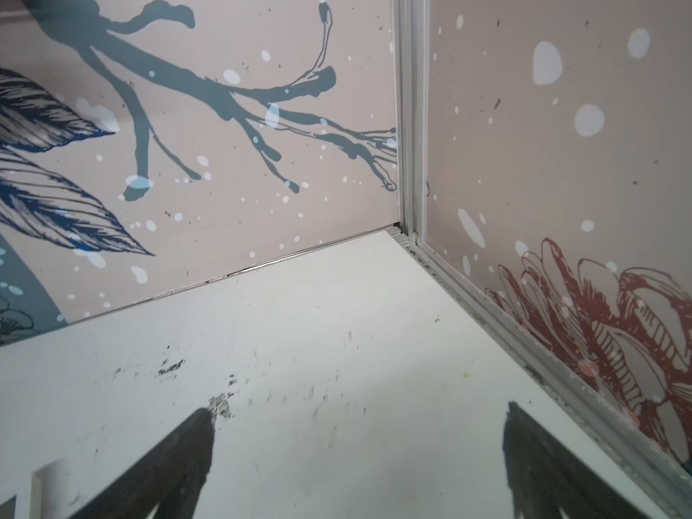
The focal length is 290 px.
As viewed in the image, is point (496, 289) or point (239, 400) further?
point (496, 289)

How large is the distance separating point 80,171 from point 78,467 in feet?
1.050

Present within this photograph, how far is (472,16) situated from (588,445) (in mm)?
392

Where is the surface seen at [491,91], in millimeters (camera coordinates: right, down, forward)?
(159, -172, 306)

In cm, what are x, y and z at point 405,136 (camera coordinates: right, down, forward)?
(9.9, -18.9, 47.1)

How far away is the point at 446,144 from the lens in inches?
16.20

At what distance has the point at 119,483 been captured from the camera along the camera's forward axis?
0.066 meters

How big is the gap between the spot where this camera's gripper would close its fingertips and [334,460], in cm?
17.4

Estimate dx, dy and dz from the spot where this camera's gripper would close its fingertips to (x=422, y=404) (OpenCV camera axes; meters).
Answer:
(0.066, 0.073, 0.166)

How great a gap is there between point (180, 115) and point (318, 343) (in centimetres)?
33.1

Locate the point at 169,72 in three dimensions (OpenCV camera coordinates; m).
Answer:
(-0.218, -0.217, 0.369)

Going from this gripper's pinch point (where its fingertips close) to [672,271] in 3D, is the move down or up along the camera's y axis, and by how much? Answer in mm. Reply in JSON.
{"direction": "up", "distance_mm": 41}

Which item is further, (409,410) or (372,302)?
(372,302)

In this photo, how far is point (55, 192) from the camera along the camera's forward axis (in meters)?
0.390

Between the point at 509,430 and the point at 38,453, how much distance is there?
0.395m

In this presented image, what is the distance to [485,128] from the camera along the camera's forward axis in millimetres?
330

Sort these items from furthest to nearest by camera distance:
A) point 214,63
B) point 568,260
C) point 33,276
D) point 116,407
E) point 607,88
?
point 33,276
point 214,63
point 116,407
point 568,260
point 607,88

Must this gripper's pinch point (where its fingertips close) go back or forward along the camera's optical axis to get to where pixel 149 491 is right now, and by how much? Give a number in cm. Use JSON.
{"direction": "back", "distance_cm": 2.7}

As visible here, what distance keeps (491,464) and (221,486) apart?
0.684ft

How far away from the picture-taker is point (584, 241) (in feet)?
0.841

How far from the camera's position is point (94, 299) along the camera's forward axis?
0.456 meters

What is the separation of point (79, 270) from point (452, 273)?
1.825ft

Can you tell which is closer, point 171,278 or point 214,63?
point 214,63

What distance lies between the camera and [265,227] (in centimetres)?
49.3

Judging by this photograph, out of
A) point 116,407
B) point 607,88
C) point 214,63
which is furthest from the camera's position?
point 214,63

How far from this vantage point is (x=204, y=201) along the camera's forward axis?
17.64 inches

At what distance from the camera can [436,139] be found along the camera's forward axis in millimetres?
433
